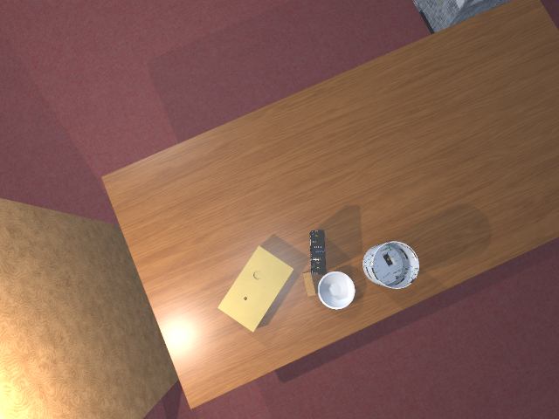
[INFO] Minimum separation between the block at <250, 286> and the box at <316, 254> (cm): 4.8
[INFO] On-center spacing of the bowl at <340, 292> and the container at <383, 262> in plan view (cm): 15.0
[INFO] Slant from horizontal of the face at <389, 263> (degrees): 0
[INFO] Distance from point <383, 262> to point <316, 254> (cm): 20.6
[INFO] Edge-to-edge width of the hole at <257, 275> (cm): 2.4
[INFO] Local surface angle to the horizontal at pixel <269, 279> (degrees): 0
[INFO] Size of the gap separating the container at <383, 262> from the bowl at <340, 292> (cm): 4.4
